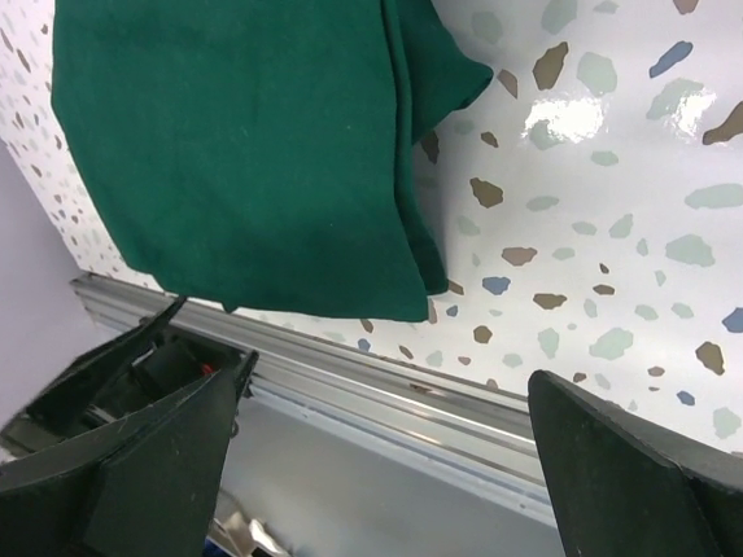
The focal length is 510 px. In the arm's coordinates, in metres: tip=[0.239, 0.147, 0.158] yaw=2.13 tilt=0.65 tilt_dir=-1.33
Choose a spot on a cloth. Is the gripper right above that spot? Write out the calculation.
Cloth: at (245, 144)
Where the gripper would land: (566, 193)
Gap right in the picture ≈ -0.143 m
Gap up in the picture ≈ 0.015 m
Picture right, in the arm's axes = (cos(yaw), sin(yaw)) = (cos(2.13), sin(2.13)) = (-0.531, 0.848)
Picture up, in the arm's axes = (-sin(yaw), cos(yaw)) = (-0.848, -0.531)
Move = gap right · picture right + gap up · picture up = -0.143 · (-0.531, 0.848) + 0.015 · (-0.848, -0.531) = (0.063, -0.129) m
Target = tip + move = (0.239, 0.147) + (0.063, -0.129) = (0.302, 0.018) m
Length of the move = √(0.063² + (-0.129)²) = 0.144 m
Lined up (within 0.02 m)? 0.144 ≥ 0.02, so no
